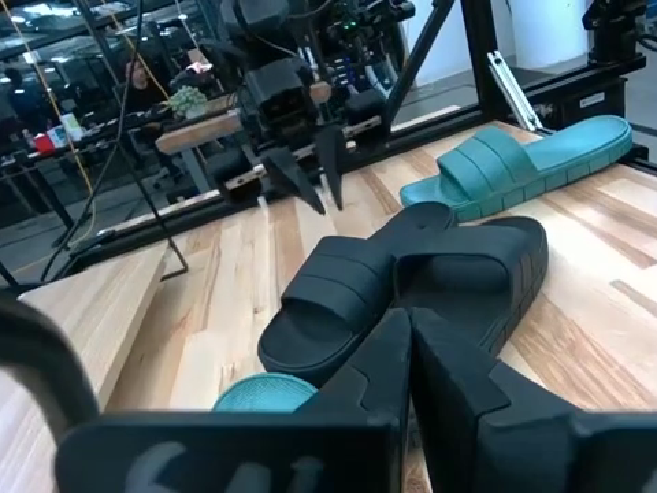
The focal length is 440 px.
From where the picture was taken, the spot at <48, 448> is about 30.0 centimeters away.
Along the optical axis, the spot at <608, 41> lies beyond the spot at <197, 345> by 29.5 centimeters.
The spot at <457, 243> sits 32.9 centimeters from the camera.
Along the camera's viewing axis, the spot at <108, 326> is 43.0 centimeters out.
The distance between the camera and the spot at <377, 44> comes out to 208.8 centimeters.
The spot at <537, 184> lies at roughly 45.5 centimeters from the camera.
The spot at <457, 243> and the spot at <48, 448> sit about 31.0 centimeters from each other.
